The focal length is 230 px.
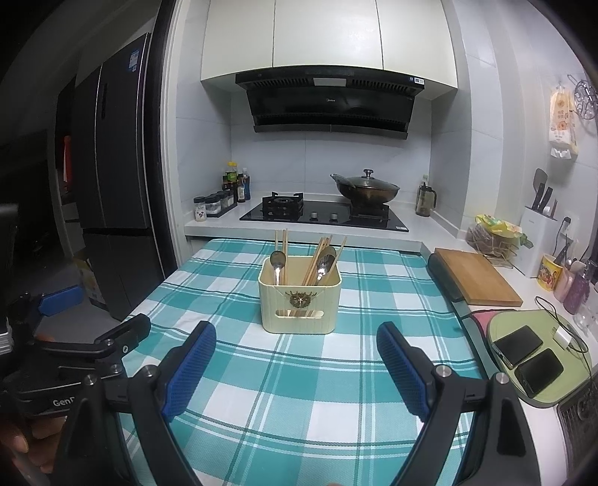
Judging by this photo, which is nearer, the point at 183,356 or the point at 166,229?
the point at 183,356

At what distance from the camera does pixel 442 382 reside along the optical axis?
0.226ft

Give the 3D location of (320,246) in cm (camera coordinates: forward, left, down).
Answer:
(54.1, -5.8, -3.0)

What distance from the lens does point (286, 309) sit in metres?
0.449

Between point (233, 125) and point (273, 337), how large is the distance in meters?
1.360

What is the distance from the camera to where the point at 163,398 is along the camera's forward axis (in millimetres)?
66

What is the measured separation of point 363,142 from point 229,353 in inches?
51.08

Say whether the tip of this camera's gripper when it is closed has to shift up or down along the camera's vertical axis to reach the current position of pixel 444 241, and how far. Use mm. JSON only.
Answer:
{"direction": "up", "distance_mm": 109}

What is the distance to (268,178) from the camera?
1.404 metres

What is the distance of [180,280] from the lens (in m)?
0.662

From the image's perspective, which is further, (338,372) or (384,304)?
(384,304)

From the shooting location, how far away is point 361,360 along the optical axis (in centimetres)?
40.8

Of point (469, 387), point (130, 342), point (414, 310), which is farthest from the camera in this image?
point (414, 310)

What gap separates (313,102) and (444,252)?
96.1 centimetres

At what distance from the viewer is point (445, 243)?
0.804 metres

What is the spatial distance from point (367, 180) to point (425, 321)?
2.516 ft

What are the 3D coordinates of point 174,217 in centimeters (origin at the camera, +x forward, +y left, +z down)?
(90.1, 53.2, -18.2)

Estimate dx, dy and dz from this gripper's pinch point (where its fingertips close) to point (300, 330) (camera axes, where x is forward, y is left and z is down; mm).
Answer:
(346, -10, 117)

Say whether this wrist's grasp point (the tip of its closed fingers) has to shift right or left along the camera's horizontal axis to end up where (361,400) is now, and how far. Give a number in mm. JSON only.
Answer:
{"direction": "right", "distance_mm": 111}

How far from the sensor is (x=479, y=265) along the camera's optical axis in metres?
0.580

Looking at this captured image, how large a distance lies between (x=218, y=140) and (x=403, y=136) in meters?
1.072

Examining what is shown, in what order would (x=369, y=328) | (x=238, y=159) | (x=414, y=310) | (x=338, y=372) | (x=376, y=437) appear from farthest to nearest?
(x=238, y=159)
(x=414, y=310)
(x=369, y=328)
(x=338, y=372)
(x=376, y=437)

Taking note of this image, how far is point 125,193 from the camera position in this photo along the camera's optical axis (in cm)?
89.8

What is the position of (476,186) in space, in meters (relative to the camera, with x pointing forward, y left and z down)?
(0.742, -0.801, -0.319)

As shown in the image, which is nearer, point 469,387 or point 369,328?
point 469,387

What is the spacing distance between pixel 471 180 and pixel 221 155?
133.7 centimetres

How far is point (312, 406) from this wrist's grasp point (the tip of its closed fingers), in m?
0.283
